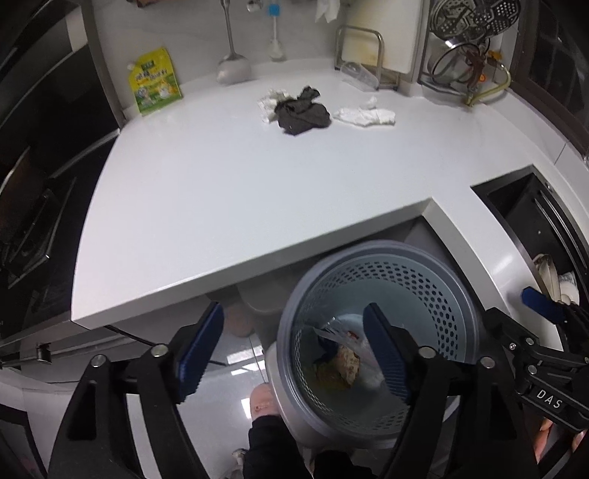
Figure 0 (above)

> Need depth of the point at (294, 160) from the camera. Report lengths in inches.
11.7 inches
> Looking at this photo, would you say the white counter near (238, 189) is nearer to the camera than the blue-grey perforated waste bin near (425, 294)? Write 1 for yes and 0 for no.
1
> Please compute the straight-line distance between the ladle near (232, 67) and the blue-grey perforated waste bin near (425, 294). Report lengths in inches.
26.1 inches
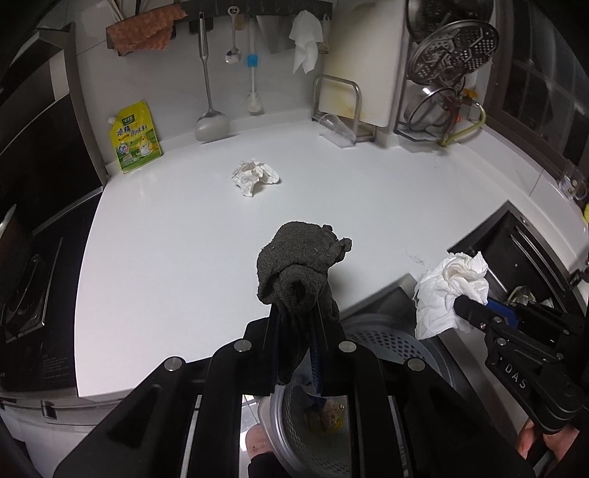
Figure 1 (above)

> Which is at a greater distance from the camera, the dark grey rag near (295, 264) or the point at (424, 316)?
The point at (424, 316)
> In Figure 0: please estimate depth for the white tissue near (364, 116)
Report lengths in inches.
14.1 inches
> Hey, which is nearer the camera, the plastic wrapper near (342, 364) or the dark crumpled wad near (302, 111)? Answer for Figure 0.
The dark crumpled wad
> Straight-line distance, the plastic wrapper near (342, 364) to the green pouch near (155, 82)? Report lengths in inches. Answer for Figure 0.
32.6 inches
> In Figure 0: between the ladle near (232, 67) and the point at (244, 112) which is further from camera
The ladle near (232, 67)
